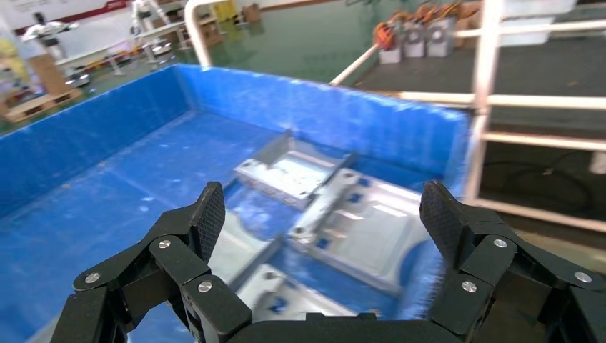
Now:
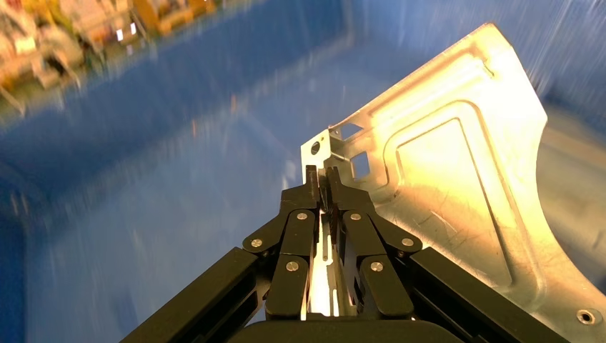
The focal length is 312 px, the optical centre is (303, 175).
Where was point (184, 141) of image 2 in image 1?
[56, 197]
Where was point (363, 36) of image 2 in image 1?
[201, 111]
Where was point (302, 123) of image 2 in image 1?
[158, 171]
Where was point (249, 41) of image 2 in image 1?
[112, 118]
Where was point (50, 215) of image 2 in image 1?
out of view
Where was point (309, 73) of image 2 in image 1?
[164, 138]
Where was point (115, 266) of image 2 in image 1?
out of view
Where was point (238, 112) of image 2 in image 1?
[105, 171]
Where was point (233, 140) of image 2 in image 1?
[102, 190]
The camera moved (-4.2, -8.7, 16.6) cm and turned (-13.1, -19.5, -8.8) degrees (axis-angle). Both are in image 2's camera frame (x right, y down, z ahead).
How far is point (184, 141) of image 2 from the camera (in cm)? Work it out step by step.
Same point in image 1: (56, 197)
Lens distortion: small
Without the rotation = (56, 197) rotated by (13.1, 19.5, 8.8) degrees = (198, 102)
Disparity in y = 102 - 141 = -39 px
Pixels from centre = 102 - 175 = -73 px
Depth = (focal length × move down - pixels from centre × move ahead) / disparity = (312 × (-8.7) - (-73) × 16.6) / (-39) = (-2714.4 - (-1211.8)) / (-39) = -1502.6 / (-39) = 38.5 cm
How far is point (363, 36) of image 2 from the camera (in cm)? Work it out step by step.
Same point in image 1: (201, 111)
Lens distortion: small
Without the rotation = (201, 111) rotated by (13.1, 19.5, 8.8) degrees = (324, 29)
Disparity in x = 324 - 363 = -39 px
Pixels from centre = 324 - 303 = 21 px
Depth = (focal length × move right - pixels from centre × move ahead) / disparity = (312 × (-4.2) - 21 × 16.6) / (-39) = (-1310.4 - 348.6) / (-39) = -1659 / (-39) = 42.5 cm
